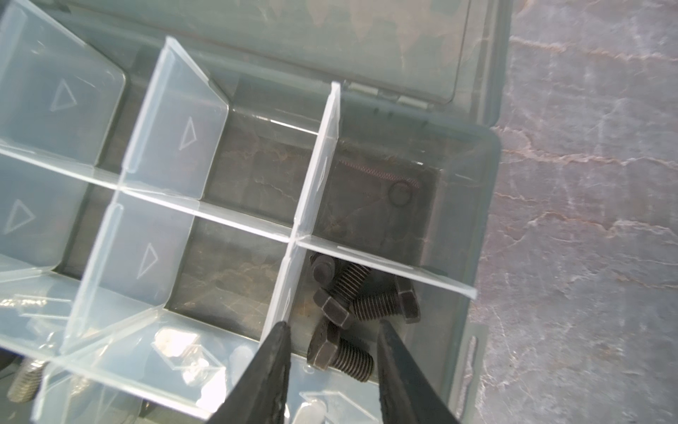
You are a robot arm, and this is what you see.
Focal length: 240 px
Work out how far the spot at pixel [226, 228] is from the camera's viewpoint. Answer: Roughly 14.8 centimeters.
What's the camera depth reading for the spot at pixel [485, 312]? Answer: Roughly 14.2 centimeters.
Measured from the camera, is the spot at pixel [220, 142] farther than the spot at pixel [75, 392]? Return a boolean. Answer: True
The spot at pixel [130, 72] nearer to the lens than the black screws at [367, 305]? Return a boolean. Answer: False
